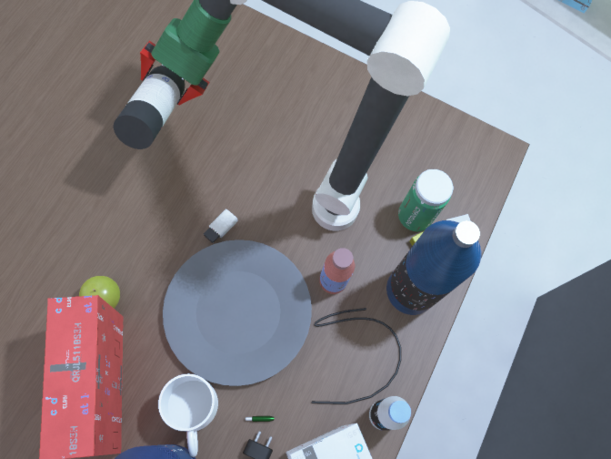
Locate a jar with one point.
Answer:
[425,199]

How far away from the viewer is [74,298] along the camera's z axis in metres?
0.85

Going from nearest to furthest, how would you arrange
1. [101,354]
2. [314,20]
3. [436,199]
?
[314,20] < [101,354] < [436,199]

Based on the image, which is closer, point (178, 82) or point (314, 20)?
point (314, 20)

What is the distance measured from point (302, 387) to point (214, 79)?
583 mm

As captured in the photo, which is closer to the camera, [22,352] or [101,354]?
[101,354]

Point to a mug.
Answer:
[188, 406]

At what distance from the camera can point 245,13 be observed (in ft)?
3.96

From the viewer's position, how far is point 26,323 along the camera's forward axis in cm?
99.1

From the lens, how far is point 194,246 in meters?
1.05

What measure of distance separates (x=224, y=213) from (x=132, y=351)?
0.27 meters

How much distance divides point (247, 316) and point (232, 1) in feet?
1.59

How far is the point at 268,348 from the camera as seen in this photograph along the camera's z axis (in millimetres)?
993

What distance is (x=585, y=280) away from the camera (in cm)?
148.9

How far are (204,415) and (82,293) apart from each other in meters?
0.27

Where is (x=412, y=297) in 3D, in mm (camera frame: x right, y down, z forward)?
(164, 104, 936)

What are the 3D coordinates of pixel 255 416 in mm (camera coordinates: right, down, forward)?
(-77, 291, 958)

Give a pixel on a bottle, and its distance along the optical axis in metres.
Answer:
(390, 413), 0.852 metres

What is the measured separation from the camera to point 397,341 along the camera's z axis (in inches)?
39.86

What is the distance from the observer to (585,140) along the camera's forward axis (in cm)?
196.7
